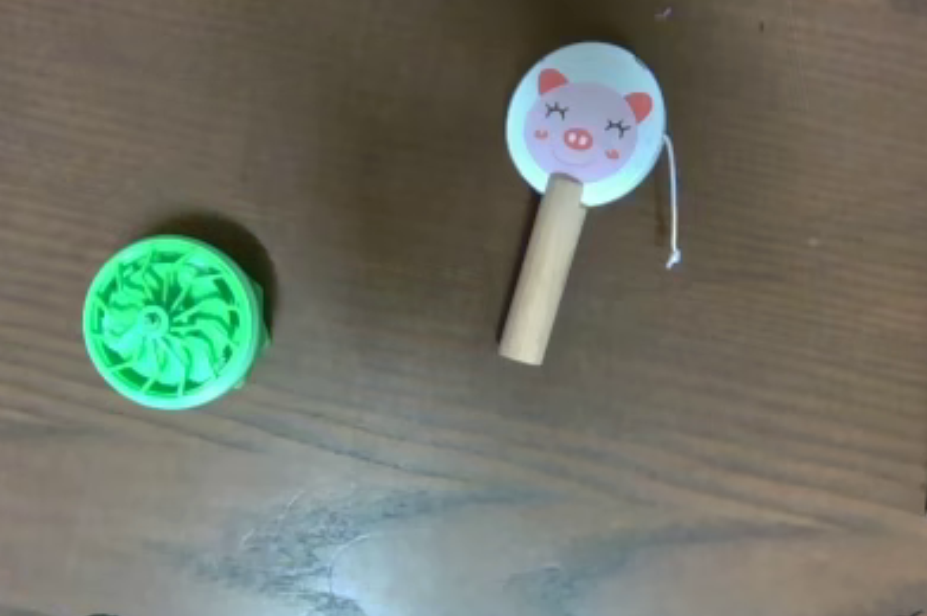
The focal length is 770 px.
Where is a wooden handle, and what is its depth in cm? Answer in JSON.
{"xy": [560, 212], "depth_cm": 23.9}
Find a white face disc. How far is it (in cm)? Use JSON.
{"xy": [586, 122], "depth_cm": 23.7}
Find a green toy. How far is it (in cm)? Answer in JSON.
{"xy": [176, 330], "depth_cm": 22.7}
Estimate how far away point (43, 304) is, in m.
0.249
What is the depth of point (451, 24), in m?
0.252
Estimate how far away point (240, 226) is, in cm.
25.1
